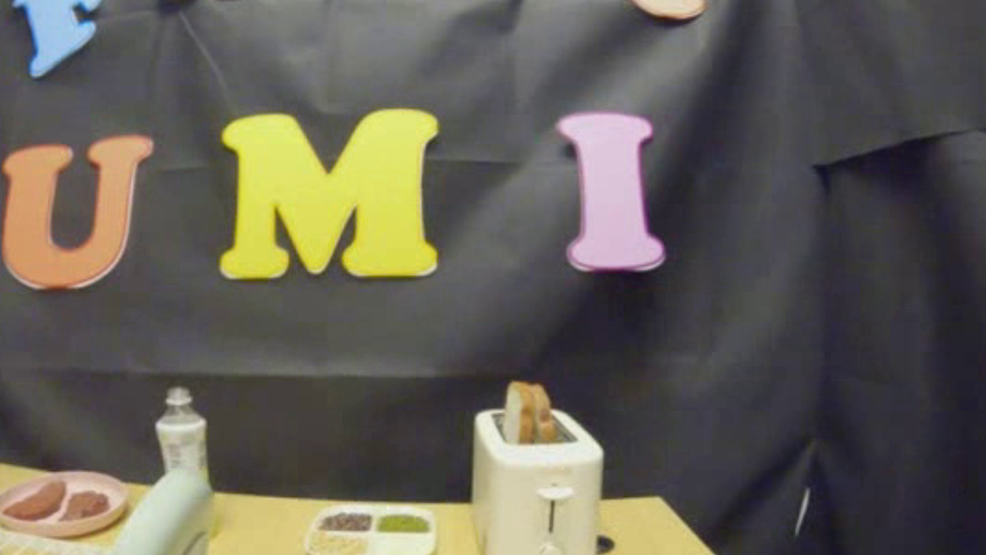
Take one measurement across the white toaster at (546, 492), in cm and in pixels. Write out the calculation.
Physical size ≈ 13.2 cm
Endpoints: (474, 491), (600, 494)
Size in the image = √((600 - 474)² + (494 - 491)²) = 126 px
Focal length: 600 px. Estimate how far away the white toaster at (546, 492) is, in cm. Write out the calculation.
Depth = focal length × physical size / size in the image = 600 × 13.2 / 126 = 62.9 cm
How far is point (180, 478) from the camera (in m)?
0.365
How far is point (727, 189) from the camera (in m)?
0.939
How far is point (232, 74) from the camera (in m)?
0.819
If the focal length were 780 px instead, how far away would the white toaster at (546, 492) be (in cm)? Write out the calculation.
Depth = focal length × physical size / size in the image = 780 × 13.2 / 126 = 81.7 cm
